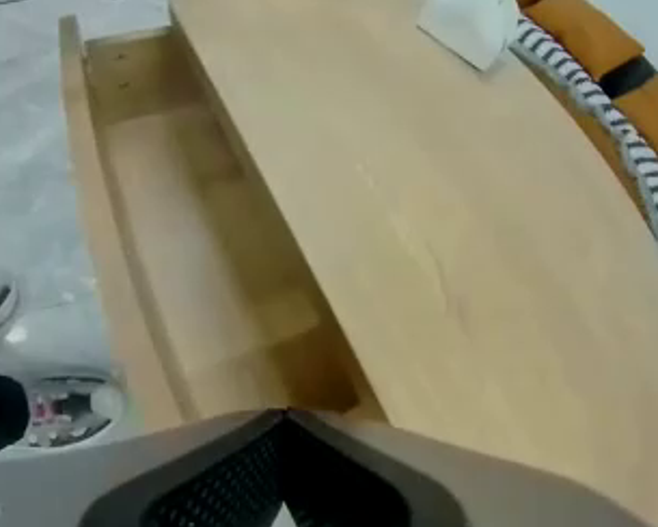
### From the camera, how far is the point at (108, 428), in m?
Roughly 0.380 metres.

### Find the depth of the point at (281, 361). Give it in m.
Close to 0.211 metres.

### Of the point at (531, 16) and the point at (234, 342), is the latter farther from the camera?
no

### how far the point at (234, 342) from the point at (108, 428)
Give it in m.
0.359 metres

